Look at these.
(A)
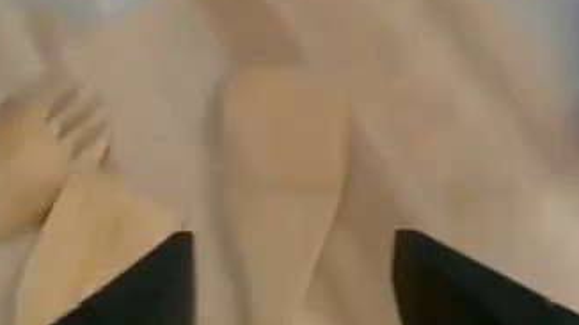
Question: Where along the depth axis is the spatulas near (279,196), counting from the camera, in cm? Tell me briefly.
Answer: The spatulas near (279,196) sits about 28.3cm away.

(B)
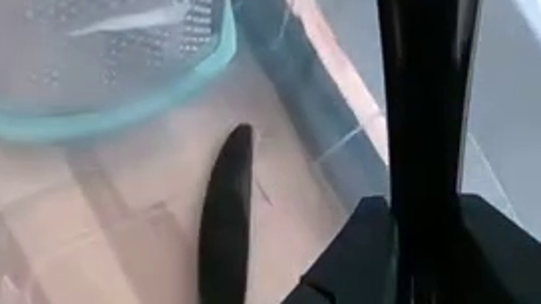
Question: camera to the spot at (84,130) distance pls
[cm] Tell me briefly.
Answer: Its depth is about 26.7cm.

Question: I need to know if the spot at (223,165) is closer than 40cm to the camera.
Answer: yes

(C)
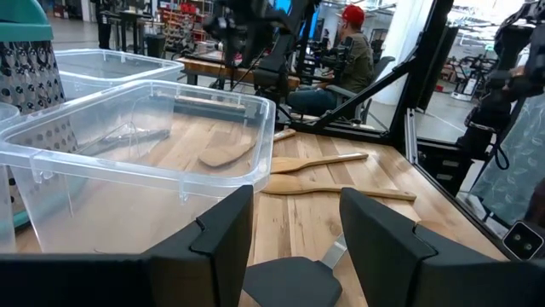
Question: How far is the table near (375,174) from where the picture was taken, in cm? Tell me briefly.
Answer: Around 64.9cm.

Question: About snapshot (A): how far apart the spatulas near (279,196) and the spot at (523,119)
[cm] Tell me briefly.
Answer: Close to 11.9cm.

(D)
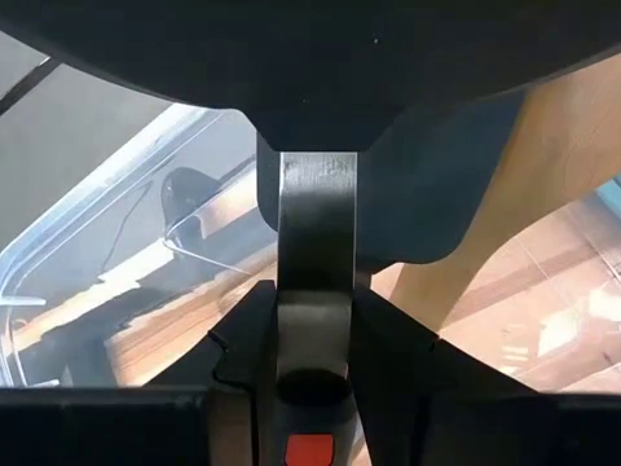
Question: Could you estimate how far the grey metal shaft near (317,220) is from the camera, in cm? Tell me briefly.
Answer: The depth is 8.6cm.

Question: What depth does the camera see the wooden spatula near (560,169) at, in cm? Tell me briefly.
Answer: Depth: 12.1cm.

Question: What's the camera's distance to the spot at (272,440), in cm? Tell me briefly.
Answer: About 9.2cm from the camera.

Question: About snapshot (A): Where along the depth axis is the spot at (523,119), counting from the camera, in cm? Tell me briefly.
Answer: 27.3cm.

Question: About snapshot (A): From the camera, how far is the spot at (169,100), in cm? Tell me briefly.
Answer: It's roughly 29.5cm from the lens.

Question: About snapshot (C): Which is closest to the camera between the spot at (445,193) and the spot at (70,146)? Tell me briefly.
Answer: The spot at (70,146), by the look of it.

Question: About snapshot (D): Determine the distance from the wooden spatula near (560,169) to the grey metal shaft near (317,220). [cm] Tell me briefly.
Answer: The distance is about 7.8cm.

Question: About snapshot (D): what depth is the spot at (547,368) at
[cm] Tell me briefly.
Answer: I'd estimate 22.7cm.

